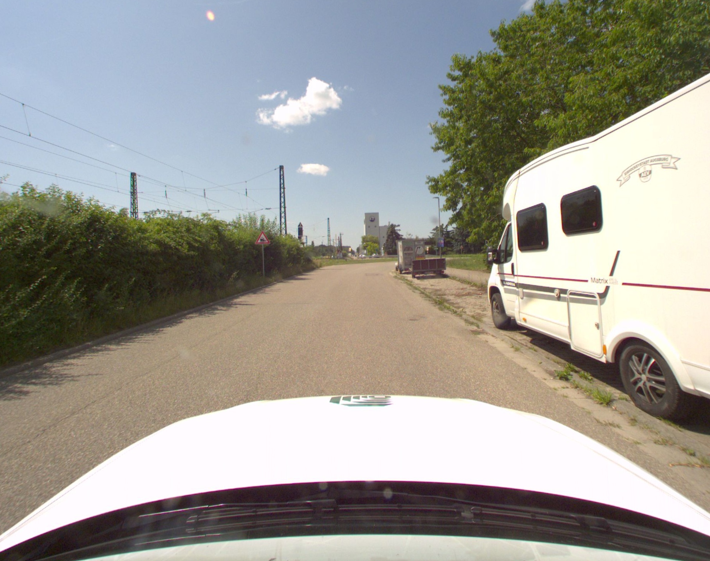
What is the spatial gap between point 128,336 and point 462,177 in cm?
991

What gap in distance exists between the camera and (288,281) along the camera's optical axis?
72.4 feet

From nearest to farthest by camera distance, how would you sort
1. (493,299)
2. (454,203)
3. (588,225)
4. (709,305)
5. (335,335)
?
1. (709,305)
2. (588,225)
3. (335,335)
4. (493,299)
5. (454,203)

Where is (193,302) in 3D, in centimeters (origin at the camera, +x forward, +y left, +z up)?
(1088, 465, -60)

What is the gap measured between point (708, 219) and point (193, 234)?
1273 centimetres

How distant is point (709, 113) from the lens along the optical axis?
8.23ft

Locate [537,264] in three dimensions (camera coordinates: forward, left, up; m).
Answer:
(5.31, -2.58, 0.24)

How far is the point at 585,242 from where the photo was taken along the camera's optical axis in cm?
411

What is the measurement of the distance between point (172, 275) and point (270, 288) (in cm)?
645

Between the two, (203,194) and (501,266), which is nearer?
(501,266)

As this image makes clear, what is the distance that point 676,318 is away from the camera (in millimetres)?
3011

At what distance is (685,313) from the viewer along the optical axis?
9.57 feet

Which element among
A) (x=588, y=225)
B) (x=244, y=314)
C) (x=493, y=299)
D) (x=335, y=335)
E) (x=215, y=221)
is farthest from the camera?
(x=215, y=221)

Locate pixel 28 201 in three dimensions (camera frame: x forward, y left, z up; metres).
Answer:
(6.52, 5.76, 1.39)

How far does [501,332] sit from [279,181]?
114 ft

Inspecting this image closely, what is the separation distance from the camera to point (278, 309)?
10.4 metres

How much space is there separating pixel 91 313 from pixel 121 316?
68 cm

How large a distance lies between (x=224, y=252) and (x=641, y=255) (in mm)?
14786

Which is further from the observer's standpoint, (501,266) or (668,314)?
(501,266)

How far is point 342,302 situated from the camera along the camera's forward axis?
38.1 ft

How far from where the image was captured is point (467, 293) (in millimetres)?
12966

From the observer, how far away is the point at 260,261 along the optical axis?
70.5ft
